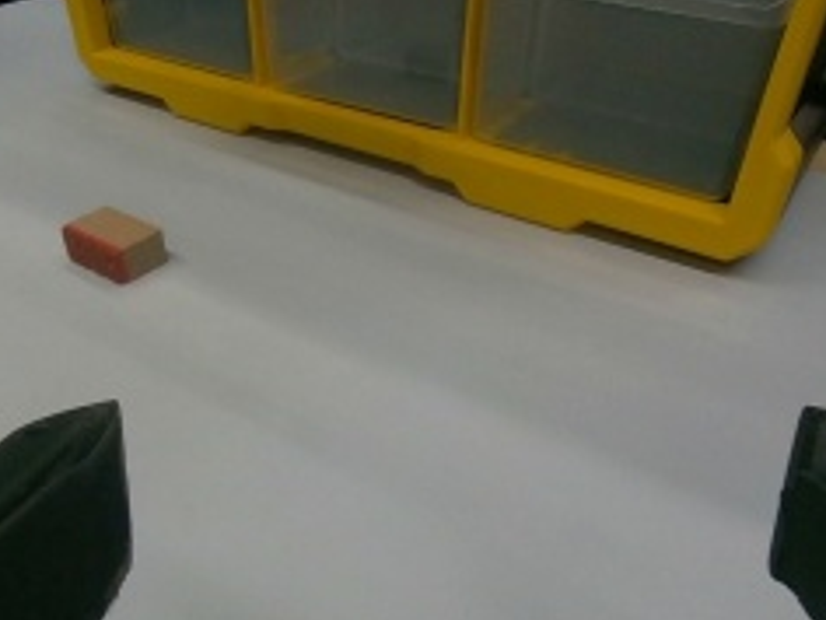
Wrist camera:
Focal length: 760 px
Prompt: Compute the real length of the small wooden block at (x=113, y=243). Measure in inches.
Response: 1.5 inches

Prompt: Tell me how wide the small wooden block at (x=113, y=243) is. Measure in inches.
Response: 1.0 inches

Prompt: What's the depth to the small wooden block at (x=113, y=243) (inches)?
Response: 11.7 inches

